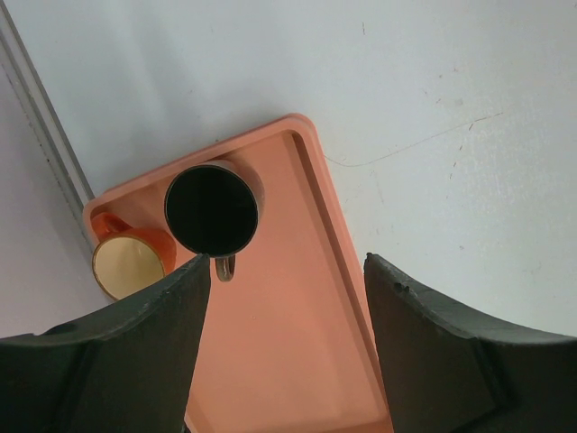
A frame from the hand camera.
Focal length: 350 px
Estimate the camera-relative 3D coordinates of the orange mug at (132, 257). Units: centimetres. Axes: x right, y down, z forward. (-13.2, 3.2, 29.3)
